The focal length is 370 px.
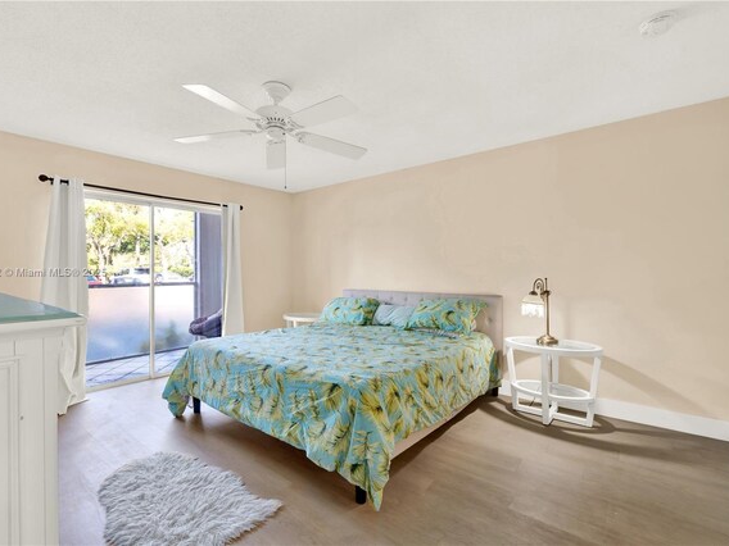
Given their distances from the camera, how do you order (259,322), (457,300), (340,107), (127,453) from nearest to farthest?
1. (340,107)
2. (127,453)
3. (457,300)
4. (259,322)

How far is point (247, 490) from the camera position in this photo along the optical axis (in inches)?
78.2

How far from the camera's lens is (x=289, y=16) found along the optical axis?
1722 mm

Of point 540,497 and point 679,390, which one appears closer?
point 540,497

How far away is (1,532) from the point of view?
884 millimetres

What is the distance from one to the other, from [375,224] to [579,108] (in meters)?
2.44

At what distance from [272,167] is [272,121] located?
0.51 metres

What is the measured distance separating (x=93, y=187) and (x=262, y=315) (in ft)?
8.21

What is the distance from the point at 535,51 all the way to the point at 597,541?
2446 millimetres

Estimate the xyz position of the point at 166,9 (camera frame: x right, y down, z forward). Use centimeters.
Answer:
(-92, -121, 166)

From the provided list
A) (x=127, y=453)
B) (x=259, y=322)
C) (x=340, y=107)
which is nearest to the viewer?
(x=340, y=107)

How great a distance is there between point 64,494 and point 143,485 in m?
0.40

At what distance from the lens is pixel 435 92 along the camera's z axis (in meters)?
2.49

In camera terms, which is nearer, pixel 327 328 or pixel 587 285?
pixel 587 285

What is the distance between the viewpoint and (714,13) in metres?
1.80

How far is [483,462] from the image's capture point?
235 cm

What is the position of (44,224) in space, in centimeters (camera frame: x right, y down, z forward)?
(-293, -44, 327)

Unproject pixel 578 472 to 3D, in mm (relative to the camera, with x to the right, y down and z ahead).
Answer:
(1272, 1192, 2237)

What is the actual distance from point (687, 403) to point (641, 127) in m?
2.12

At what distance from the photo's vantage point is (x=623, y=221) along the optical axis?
303cm

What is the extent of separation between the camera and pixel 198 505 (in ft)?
6.02

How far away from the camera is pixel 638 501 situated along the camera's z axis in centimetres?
196
